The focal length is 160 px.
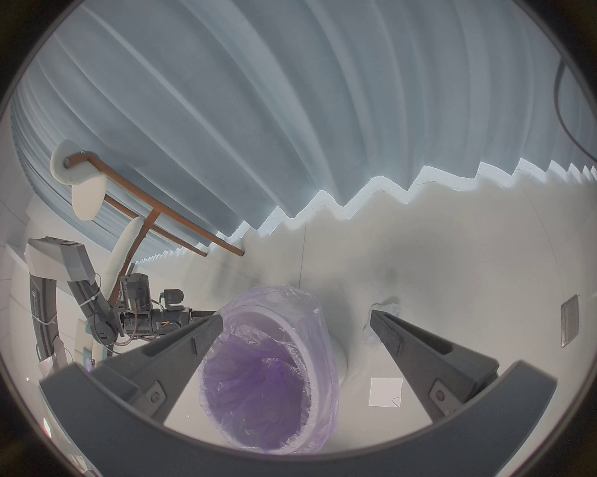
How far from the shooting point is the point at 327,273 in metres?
0.46

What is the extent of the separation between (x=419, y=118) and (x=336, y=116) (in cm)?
19.5

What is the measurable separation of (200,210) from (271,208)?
286mm

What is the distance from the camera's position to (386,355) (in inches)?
11.11

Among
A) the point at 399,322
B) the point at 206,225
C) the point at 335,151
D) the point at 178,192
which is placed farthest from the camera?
the point at 206,225

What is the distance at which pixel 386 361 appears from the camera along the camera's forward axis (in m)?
0.28

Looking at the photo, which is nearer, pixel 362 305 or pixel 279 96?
pixel 279 96

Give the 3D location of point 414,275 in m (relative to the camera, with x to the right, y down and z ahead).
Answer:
(0.284, 0.091, 0.340)

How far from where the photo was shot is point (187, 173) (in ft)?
1.59

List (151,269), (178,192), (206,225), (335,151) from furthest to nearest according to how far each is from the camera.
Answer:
(151,269) → (206,225) → (178,192) → (335,151)

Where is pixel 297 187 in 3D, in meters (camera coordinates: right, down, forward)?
(-0.002, -0.174, 0.539)

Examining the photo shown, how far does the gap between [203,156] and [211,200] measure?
17.1 cm

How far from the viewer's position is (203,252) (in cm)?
77.7

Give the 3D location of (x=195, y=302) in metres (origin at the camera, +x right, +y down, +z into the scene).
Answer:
(-0.471, 0.292, 0.634)

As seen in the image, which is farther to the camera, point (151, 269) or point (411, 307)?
point (151, 269)

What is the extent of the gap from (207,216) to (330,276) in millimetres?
505

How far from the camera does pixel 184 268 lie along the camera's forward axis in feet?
2.85

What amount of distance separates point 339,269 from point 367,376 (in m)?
0.29

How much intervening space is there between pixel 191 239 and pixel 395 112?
996mm

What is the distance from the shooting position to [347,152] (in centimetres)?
39.9

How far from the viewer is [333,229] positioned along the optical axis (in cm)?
53.3

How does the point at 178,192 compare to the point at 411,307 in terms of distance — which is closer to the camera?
the point at 411,307

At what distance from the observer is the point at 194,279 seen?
73.8cm
